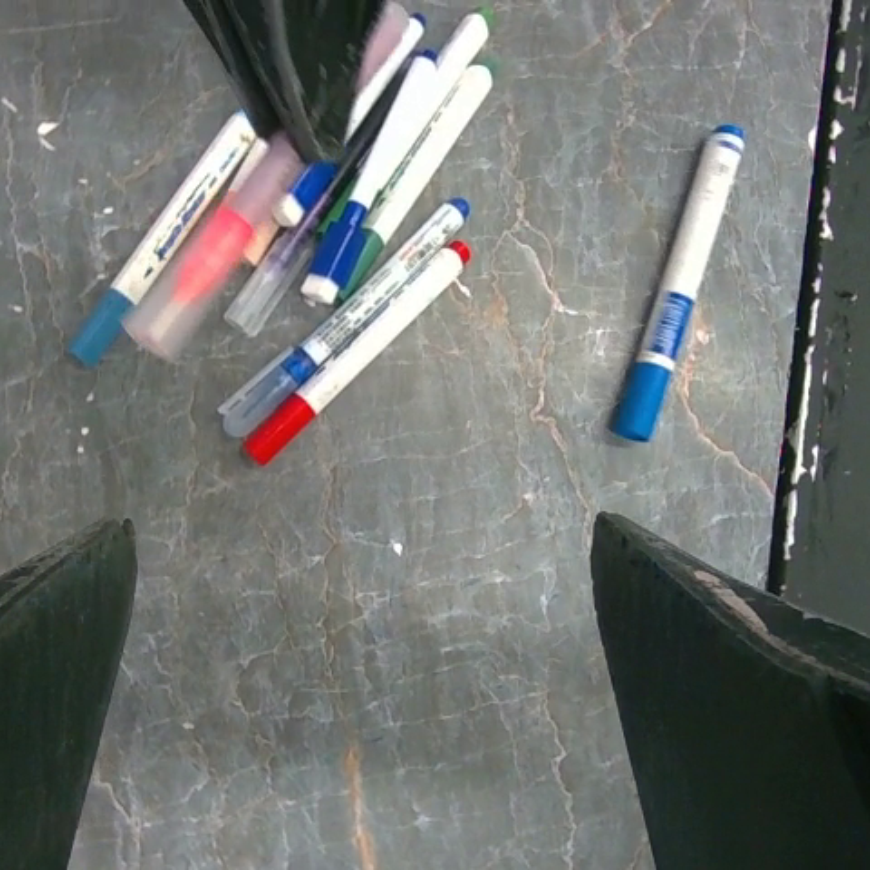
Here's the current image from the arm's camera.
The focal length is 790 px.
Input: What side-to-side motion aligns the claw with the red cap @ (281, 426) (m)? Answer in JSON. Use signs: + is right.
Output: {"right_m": -0.032}
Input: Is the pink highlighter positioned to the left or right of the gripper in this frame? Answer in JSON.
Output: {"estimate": "left"}
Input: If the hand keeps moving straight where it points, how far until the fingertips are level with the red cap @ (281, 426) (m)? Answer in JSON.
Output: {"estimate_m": 0.118}
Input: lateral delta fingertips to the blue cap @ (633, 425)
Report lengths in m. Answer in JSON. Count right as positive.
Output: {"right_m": 0.112}
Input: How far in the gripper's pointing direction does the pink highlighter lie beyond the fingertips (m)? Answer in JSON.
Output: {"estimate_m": 0.153}
